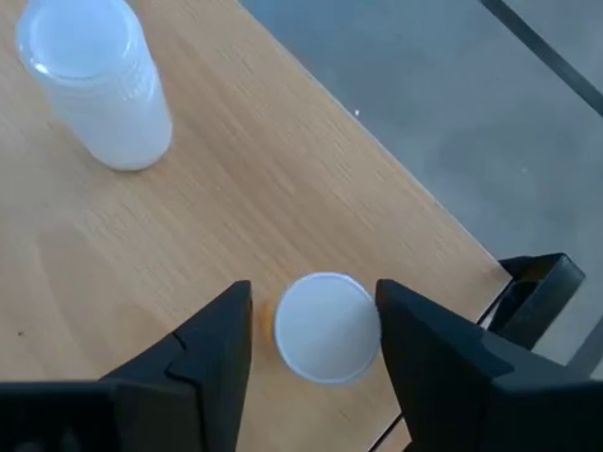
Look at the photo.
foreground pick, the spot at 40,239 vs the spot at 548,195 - The spot at 40,239.
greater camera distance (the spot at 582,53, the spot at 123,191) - The spot at 582,53.
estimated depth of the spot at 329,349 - 10 cm.
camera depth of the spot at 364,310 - 10 cm.
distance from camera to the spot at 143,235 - 15 cm.
